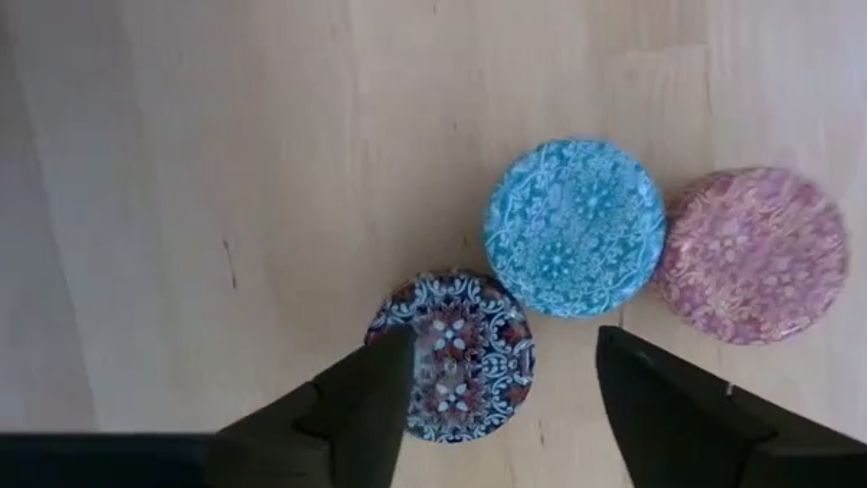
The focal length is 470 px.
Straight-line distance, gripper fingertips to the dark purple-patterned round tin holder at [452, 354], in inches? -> Close to 2.0 inches.
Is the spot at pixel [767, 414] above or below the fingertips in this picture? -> The spot at pixel [767, 414] appears below the fingertips in the picture.
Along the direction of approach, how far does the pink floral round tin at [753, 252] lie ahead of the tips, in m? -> Something like 0.052 meters.
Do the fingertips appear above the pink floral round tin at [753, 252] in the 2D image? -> No.
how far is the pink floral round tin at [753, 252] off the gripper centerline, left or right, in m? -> Probably 0.088 meters right.
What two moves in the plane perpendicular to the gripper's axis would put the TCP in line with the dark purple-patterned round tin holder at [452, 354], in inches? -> It's 0.5 inches left and 1.1 inches down in the gripper's frame.
